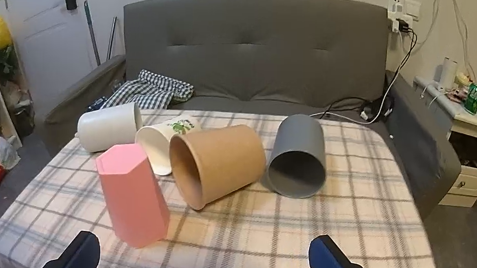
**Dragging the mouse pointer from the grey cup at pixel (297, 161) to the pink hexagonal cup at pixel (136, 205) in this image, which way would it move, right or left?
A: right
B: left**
B

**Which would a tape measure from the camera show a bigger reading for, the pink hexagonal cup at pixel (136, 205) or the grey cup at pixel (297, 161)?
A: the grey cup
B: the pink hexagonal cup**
A

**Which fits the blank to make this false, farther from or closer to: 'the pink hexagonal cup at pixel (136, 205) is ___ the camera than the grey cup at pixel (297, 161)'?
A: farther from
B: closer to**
A

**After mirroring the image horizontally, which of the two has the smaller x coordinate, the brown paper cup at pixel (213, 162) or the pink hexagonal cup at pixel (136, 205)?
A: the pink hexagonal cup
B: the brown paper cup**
B

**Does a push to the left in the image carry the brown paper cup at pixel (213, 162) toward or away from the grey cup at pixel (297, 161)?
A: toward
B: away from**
B

